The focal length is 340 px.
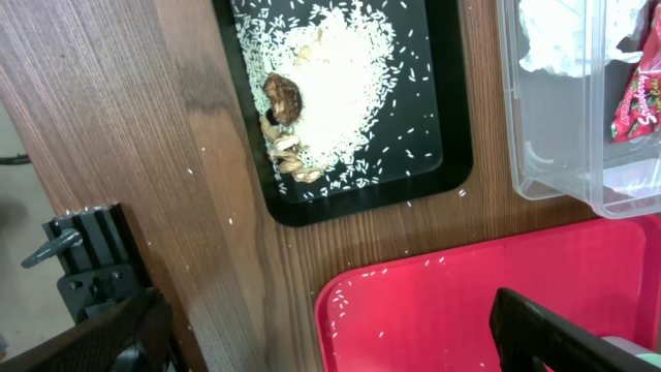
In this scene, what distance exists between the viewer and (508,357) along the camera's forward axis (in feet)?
0.284

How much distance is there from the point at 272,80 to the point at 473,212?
9.82 inches

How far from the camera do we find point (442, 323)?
1.283ft

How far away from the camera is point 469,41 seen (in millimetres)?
319

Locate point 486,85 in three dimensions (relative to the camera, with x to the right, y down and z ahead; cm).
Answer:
(15.4, -10.1, 33.1)

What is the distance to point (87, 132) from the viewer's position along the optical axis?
0.988ft

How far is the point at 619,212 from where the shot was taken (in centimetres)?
25.4

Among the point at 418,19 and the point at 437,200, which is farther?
the point at 437,200

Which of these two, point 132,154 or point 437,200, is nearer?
point 132,154

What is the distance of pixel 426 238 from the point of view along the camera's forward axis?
0.364 meters

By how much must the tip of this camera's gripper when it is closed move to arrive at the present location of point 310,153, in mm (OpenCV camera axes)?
(-19, -66, 225)

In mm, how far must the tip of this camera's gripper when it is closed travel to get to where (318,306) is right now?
280

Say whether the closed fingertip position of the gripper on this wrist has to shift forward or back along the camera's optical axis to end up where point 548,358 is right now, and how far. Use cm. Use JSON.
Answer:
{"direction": "back", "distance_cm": 2.4}

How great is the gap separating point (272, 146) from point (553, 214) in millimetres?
320

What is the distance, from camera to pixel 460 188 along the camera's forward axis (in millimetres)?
355

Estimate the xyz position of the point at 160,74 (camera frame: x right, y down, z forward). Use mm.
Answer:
(-152, -100, 296)

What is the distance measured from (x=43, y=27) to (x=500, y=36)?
407 mm

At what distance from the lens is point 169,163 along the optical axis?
315mm

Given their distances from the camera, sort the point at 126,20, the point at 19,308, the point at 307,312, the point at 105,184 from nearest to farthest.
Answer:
1. the point at 126,20
2. the point at 105,184
3. the point at 307,312
4. the point at 19,308

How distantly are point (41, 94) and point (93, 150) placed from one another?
6.0cm

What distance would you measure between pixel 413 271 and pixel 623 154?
236 mm

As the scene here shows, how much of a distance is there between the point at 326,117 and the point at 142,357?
0.259 meters

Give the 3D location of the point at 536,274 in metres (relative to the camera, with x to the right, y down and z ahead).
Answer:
(0.242, 0.103, 0.392)

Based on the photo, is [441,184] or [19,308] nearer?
[441,184]

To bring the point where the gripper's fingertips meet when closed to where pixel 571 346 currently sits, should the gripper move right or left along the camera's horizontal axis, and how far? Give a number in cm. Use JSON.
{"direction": "right", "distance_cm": 4.7}

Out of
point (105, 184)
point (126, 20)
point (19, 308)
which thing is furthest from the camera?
point (19, 308)

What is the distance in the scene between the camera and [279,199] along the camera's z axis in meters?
0.328
